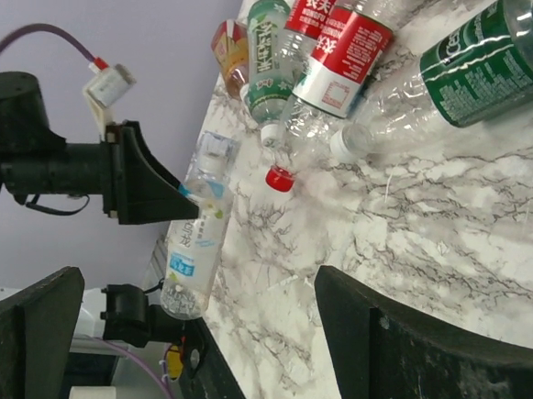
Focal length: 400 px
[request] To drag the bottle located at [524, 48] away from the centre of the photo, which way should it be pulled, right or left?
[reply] right
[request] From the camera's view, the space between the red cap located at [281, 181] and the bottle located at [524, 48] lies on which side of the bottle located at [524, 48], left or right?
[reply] left
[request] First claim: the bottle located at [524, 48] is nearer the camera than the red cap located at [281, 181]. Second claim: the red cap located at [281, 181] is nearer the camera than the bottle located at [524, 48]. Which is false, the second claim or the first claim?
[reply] the second claim
